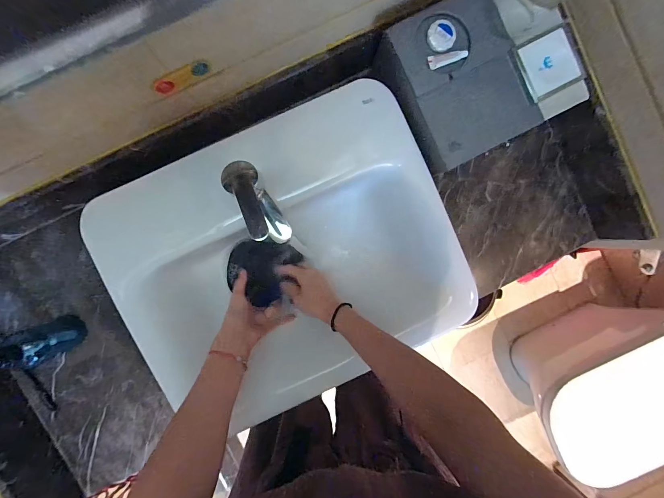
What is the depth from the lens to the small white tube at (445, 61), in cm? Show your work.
Edge pixels: (427, 63), (468, 55)
Real span across the line of sight ≈ 6.2 cm
Span in the image = √((468 - 427)² + (63 - 55)²) = 42 px
Focal length ≈ 310 px
Depth = focal length · real span / span in the image = 310 · 6.2 / 42 = 45.8 cm
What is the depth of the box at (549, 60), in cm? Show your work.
Edge pixels: (523, 77), (574, 52)
Real span across the line of sight ≈ 8.6 cm
Span in the image = √((574 - 523)² + (77 - 52)²) = 57 px
Depth = focal length · real span / span in the image = 310 · 8.6 / 57 = 46.8 cm
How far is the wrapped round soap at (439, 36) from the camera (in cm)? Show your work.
Edge pixels: (441, 18), (441, 53)
Real span across the line of sight ≈ 5.0 cm
Span in the image = 53 - 18 = 35 px
Depth = focal length · real span / span in the image = 310 · 5.0 / 35 = 44.3 cm
